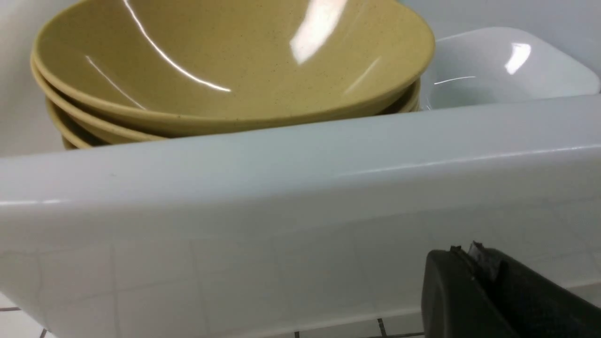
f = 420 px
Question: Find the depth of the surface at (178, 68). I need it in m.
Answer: ~0.316 metres

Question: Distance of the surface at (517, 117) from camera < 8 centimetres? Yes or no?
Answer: No

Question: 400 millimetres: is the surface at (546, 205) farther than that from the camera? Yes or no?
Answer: No

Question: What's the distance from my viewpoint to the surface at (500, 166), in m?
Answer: ~0.134 metres

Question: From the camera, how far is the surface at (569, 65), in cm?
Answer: ~31.3 centimetres

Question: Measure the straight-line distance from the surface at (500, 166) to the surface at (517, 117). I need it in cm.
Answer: ~2.3 centimetres

